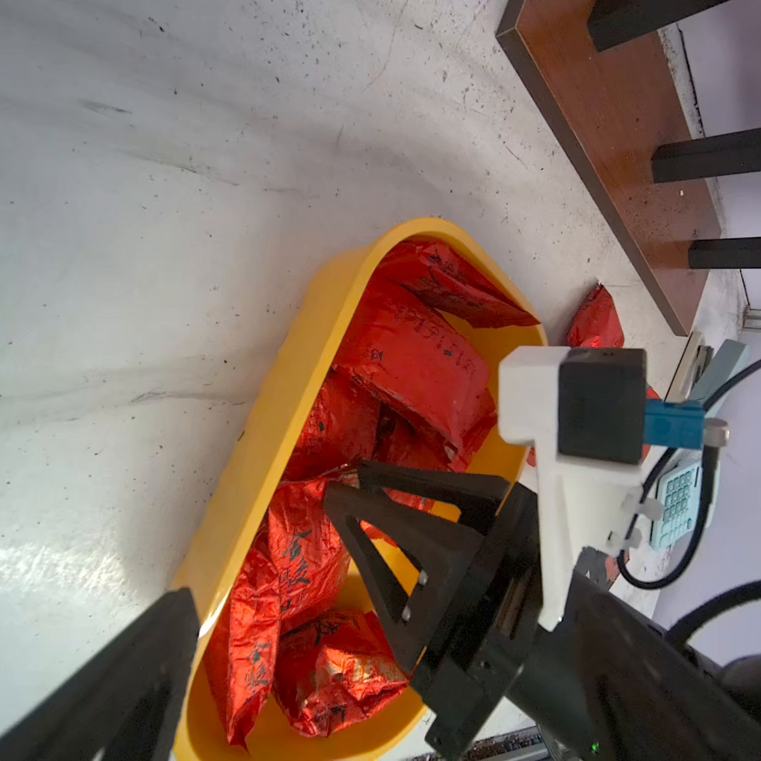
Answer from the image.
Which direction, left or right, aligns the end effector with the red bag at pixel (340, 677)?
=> Left.
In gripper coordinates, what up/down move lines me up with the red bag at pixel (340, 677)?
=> Down: 14.3 centimetres.
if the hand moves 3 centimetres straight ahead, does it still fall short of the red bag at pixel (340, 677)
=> Yes.
